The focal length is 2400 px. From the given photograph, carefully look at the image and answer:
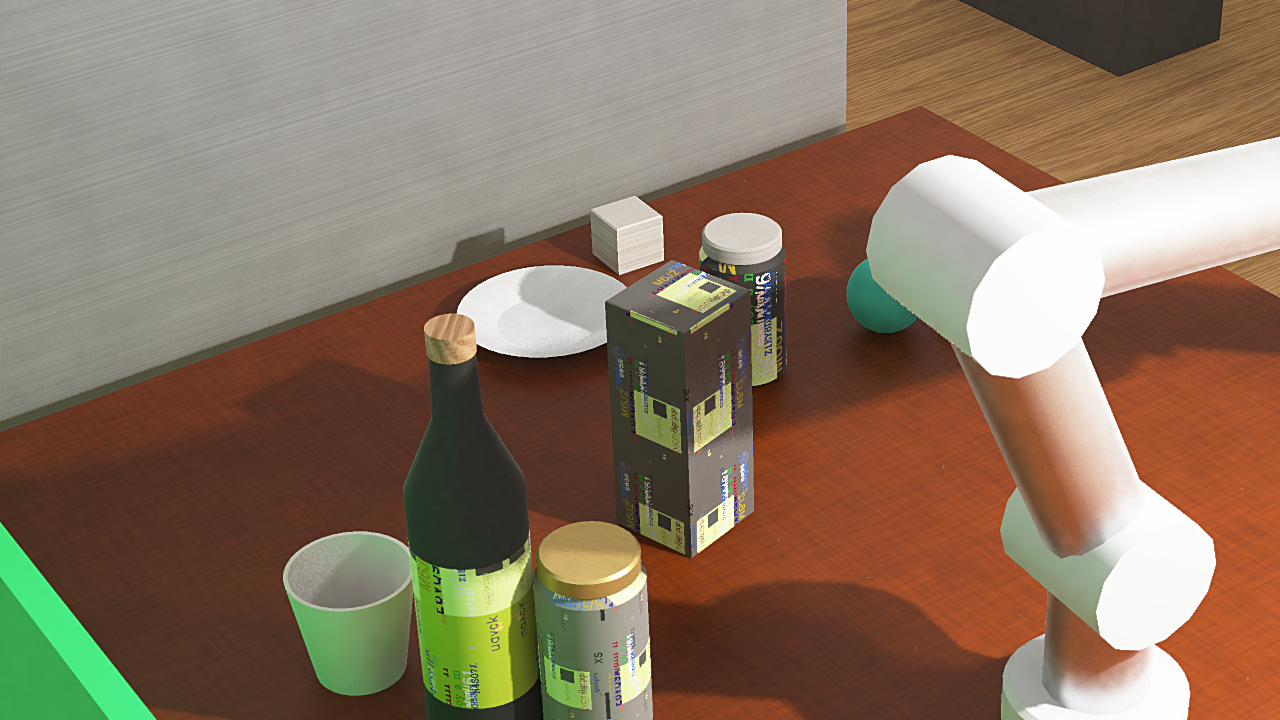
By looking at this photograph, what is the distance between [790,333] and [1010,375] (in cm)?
68.5

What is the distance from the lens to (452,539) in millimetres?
1457

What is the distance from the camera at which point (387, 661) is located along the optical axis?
62.75 inches

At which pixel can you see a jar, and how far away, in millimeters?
(592, 624), 1482 millimeters

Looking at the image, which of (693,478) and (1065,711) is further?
(693,478)

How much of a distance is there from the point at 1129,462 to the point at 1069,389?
0.10m

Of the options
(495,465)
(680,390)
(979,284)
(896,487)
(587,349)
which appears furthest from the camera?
(587,349)

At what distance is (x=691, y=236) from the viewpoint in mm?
2123

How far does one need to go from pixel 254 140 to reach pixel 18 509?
42.4cm

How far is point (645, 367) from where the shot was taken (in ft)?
5.45

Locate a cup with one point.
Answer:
(356, 634)

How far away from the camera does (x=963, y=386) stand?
189.8cm

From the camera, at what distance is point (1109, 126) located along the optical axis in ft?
13.01

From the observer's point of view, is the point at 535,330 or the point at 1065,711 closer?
the point at 1065,711

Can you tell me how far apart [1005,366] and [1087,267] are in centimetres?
6.9

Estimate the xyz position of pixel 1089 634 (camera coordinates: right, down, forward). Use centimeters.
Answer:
(27.6, 16.9, 147.5)

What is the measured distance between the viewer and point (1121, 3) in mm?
4052

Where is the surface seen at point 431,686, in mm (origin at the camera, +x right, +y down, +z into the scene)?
(-133, 209, 1536)

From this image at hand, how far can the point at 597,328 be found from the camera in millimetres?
1984
